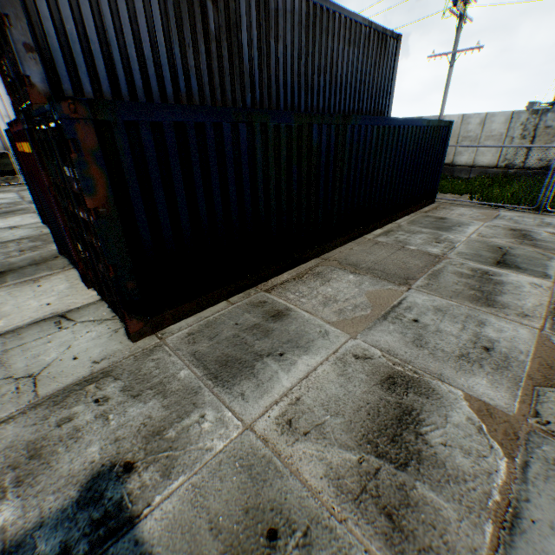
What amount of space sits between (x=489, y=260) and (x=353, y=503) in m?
6.28

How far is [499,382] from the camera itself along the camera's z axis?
3.24 metres

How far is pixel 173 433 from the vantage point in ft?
9.11

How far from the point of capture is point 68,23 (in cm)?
436

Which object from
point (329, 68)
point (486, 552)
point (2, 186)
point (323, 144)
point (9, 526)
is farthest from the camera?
point (2, 186)

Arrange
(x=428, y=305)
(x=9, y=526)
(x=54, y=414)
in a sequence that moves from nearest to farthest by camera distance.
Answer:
(x=9, y=526) < (x=54, y=414) < (x=428, y=305)

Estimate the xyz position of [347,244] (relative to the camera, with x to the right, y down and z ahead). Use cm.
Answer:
(187, -87, 743)

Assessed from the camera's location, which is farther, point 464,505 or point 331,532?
point 464,505

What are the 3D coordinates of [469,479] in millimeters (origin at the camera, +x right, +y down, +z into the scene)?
(1625, 1706, 2348)

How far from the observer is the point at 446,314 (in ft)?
14.7

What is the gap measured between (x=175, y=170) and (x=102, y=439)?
3.22 m

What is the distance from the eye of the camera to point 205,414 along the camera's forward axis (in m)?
2.96

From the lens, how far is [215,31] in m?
5.95

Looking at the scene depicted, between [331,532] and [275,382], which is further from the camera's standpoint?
[275,382]

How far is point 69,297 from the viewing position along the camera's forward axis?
5.23 metres

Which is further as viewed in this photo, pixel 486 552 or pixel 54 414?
pixel 54 414

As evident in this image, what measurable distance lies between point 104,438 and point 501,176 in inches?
805

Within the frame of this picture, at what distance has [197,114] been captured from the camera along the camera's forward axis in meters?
3.70

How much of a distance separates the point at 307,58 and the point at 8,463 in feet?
33.2

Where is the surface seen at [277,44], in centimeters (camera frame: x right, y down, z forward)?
(-1, -594, 708)

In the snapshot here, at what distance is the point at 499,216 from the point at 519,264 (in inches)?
182

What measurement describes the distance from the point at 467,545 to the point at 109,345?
4.37m

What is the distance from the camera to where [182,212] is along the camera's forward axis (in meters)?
3.98
